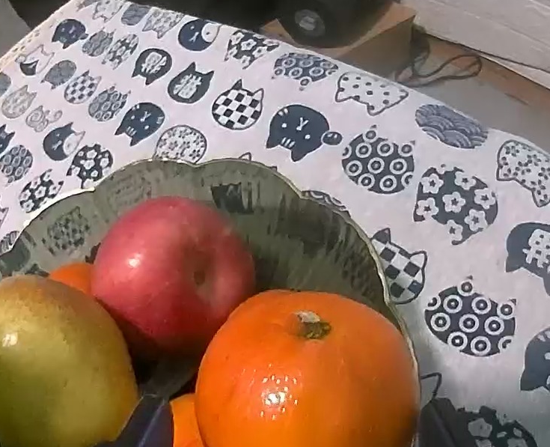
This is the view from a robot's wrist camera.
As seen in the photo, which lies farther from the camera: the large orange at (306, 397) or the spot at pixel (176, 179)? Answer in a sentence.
The spot at pixel (176, 179) lies farther out.
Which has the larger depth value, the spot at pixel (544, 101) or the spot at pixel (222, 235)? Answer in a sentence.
It would be the spot at pixel (544, 101).
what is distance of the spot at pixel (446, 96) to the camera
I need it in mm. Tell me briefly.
Around 766 mm.
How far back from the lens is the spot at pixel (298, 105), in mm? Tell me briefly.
Roughly 272 mm.
